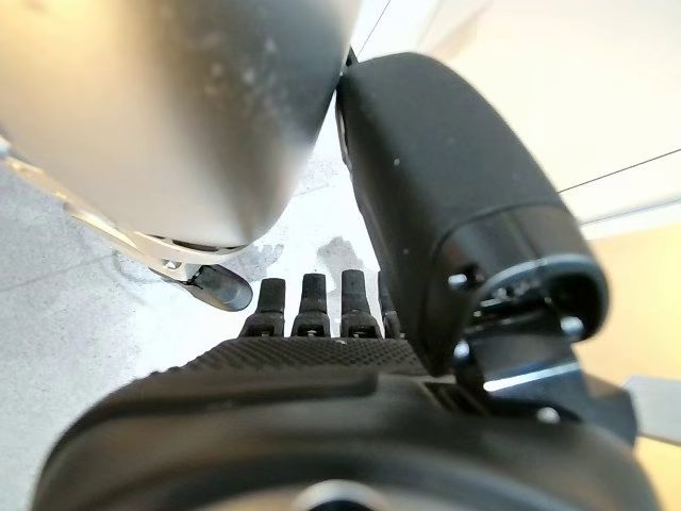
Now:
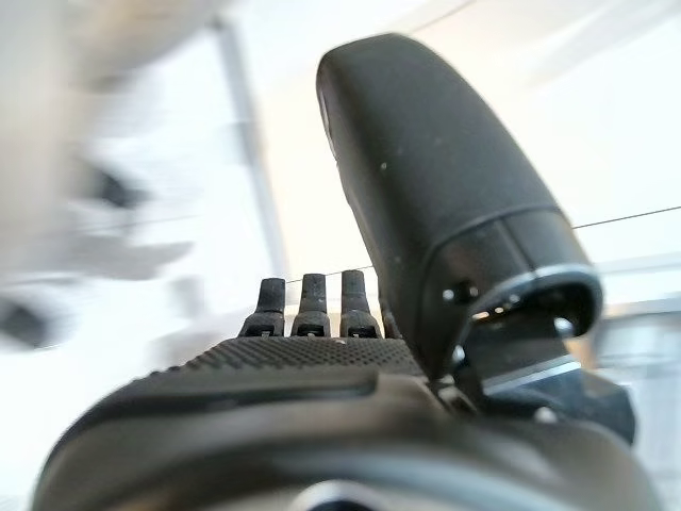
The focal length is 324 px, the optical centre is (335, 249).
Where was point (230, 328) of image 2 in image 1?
hidden
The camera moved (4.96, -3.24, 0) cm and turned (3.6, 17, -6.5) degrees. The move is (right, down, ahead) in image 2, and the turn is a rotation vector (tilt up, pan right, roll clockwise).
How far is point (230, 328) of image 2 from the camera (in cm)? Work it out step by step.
Same point in image 1: hidden, so can't triangulate
Estimated depth ≈ 59.9 cm
